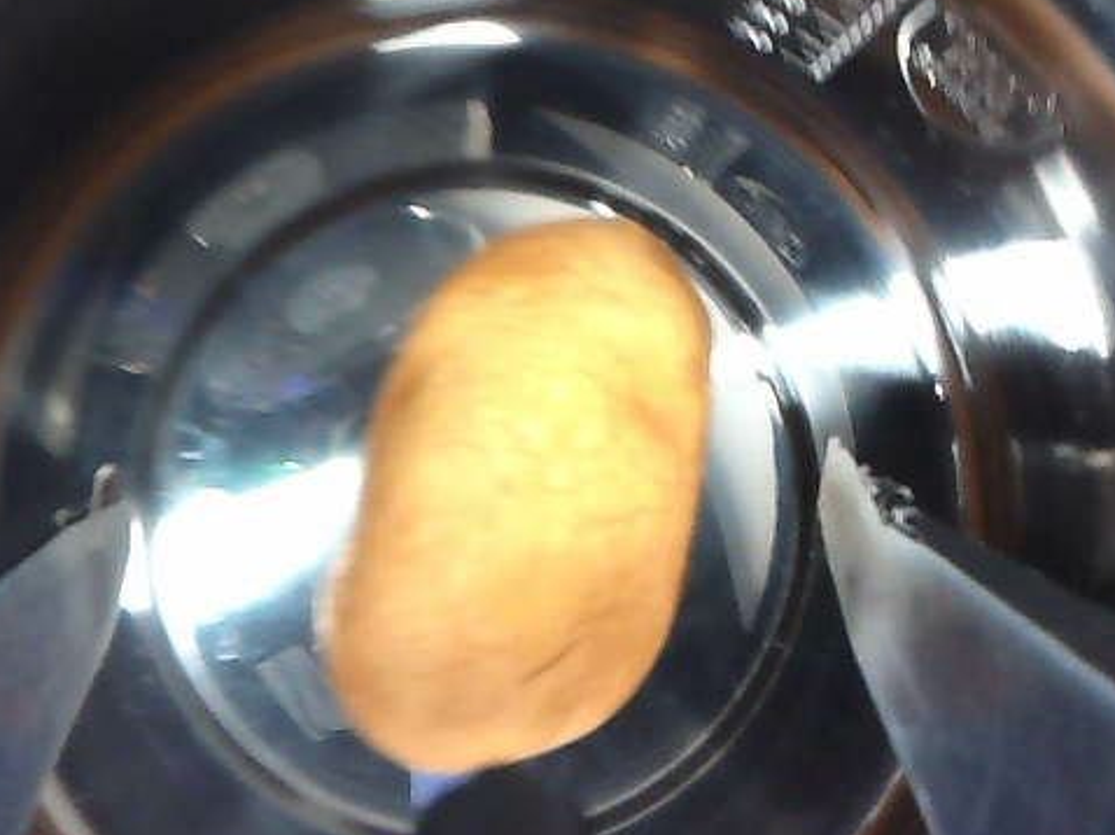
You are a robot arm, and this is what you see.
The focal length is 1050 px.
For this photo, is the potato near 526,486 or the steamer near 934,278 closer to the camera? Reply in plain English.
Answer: Between the potato near 526,486 and the steamer near 934,278, the lens is nearest to the potato.
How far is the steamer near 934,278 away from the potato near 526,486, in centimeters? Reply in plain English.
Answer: The actual distance between the steamer near 934,278 and the potato near 526,486 is close to 8.5 cm.
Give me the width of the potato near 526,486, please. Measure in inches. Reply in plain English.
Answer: The estimated width of the potato near 526,486 is 1.9 in.
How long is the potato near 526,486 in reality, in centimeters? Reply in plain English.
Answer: The longest side of the potato near 526,486 is approximately 8.2 cm.
